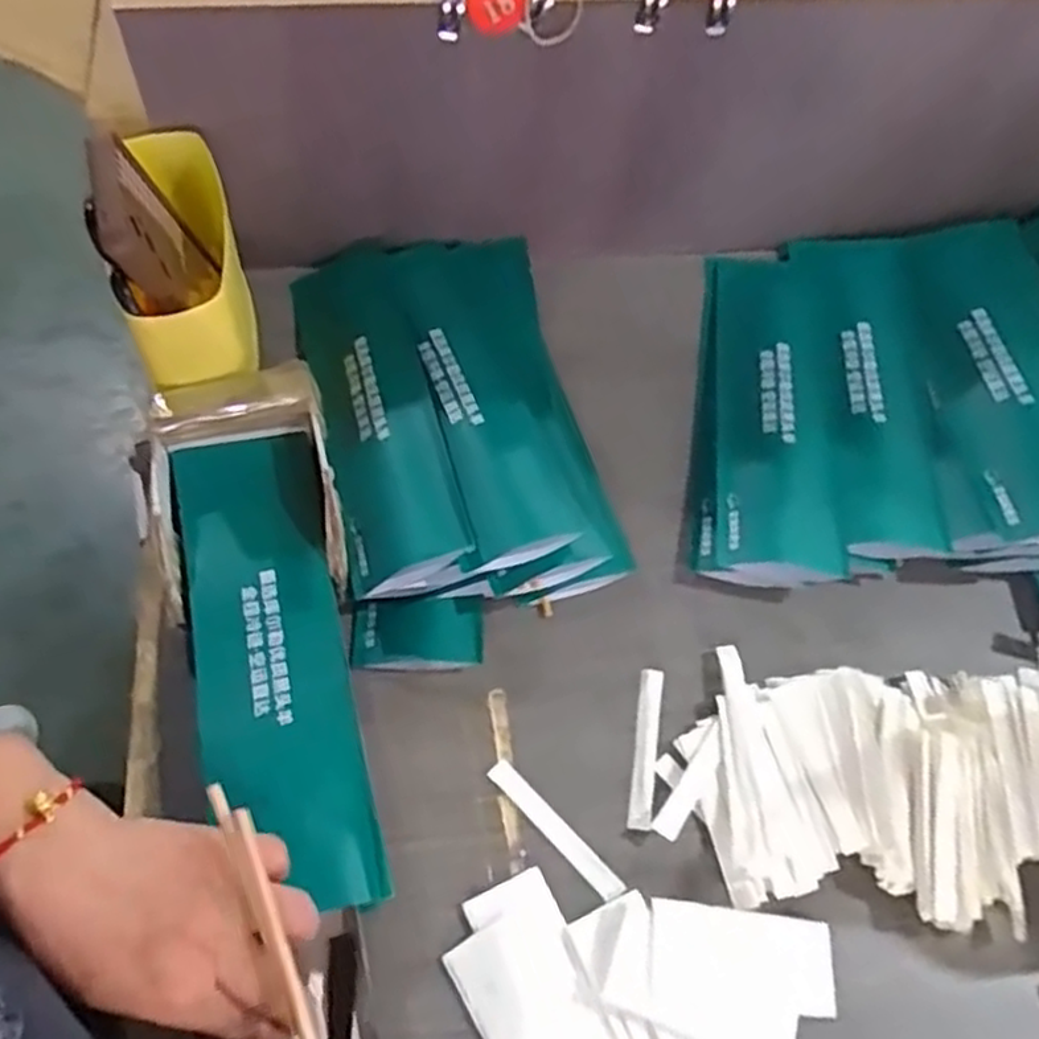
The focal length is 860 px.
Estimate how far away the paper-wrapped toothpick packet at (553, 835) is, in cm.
46.5
